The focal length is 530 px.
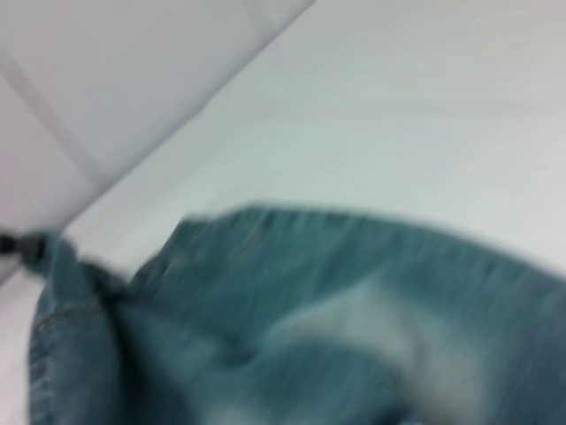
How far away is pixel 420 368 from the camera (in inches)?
12.14

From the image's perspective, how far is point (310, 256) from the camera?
17.63 inches

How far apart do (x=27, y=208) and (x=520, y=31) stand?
0.71 m

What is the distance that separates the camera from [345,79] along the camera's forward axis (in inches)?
27.97

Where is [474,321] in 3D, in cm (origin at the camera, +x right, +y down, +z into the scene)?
(10.8, 6.3, 31.4)

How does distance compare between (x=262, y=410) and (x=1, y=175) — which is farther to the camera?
(x=1, y=175)

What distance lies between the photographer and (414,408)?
0.29 m

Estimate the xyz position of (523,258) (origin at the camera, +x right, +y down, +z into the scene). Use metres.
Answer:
(0.144, 0.028, 0.333)

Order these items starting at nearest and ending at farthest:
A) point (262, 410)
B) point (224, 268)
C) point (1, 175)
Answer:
point (262, 410)
point (224, 268)
point (1, 175)

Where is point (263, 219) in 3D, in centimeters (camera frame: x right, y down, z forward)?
(-2.5, 0.5, 53.3)

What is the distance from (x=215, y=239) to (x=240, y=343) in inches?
6.45

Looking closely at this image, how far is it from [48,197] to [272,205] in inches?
17.87

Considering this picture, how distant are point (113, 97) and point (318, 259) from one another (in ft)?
1.85

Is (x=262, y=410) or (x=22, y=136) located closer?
(x=262, y=410)

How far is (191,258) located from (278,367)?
8.54 inches

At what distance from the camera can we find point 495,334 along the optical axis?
11.82 inches

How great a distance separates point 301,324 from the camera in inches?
14.98

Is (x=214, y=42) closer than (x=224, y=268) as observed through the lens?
No

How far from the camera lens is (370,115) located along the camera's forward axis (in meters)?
0.59

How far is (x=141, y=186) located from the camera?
0.83 m

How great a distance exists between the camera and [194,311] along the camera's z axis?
1.557ft

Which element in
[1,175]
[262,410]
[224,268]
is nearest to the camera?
[262,410]

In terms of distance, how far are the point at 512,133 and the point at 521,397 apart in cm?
23.5
